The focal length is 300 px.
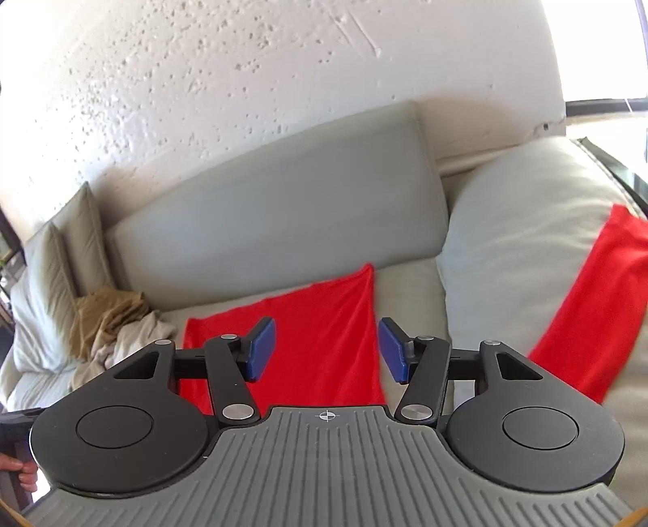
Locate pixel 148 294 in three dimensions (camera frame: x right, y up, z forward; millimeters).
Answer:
(-512, -99, 730)

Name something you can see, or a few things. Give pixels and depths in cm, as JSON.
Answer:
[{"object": "red garment", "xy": [316, 337], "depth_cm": 44.1}, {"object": "pale armrest cushion", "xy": [526, 227], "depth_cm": 32.8}]

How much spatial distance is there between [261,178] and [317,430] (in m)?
0.530

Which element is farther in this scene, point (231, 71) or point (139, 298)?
point (139, 298)

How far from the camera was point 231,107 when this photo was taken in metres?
0.565

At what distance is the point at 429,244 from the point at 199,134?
0.551 metres

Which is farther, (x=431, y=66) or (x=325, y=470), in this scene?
(x=431, y=66)

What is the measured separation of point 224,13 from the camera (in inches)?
16.82

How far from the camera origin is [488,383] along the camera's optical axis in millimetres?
66

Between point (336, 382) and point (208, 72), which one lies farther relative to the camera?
point (208, 72)

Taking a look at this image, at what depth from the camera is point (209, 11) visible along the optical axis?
42.2cm

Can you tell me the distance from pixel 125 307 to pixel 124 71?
23.91 inches

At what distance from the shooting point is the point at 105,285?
2.331 ft

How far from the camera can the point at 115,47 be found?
0.460 m

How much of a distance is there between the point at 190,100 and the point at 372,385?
0.663 metres

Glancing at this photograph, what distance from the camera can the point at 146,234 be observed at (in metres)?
0.675

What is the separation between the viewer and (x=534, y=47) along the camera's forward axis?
0.375 meters

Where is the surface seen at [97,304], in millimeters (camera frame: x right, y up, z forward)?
(-673, -130, 672)
